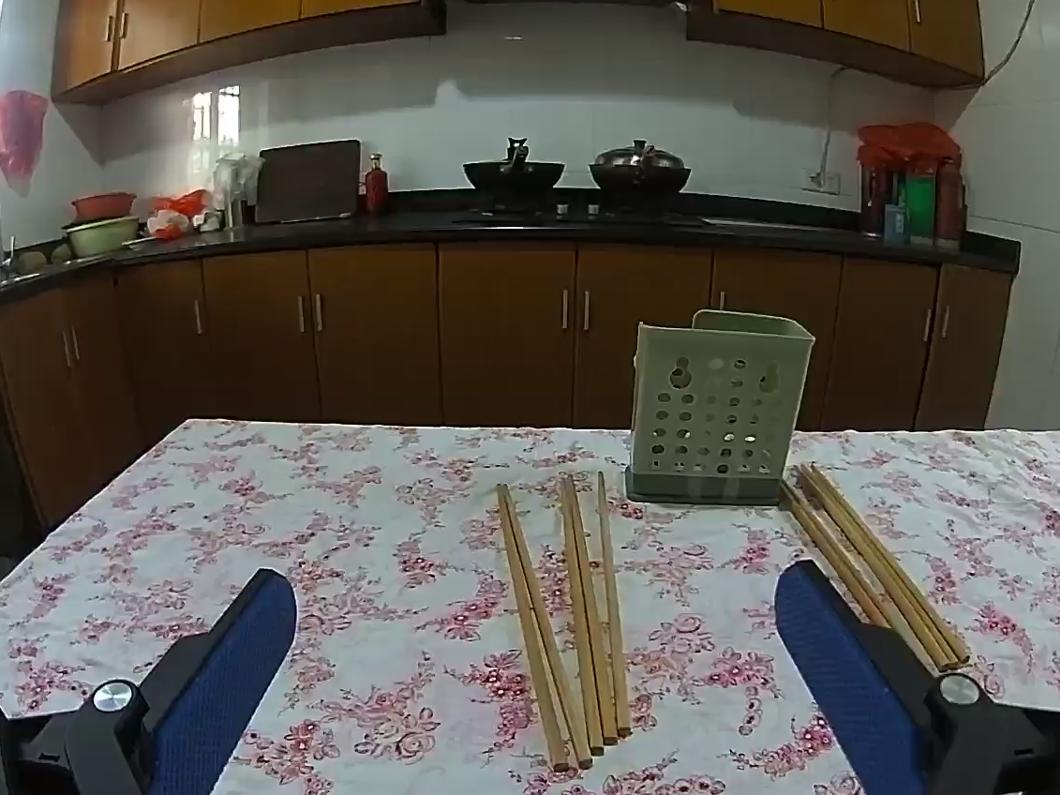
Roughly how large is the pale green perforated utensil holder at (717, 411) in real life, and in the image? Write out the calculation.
Physical size: about 15.7 cm
Edge pixels: (712, 503), (728, 310)
Size in pixels = sqrt((728 - 712)^2 + (503 - 310)^2) = 194 px
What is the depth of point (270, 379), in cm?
164.4
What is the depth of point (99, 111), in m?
1.79
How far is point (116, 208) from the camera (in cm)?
177.2
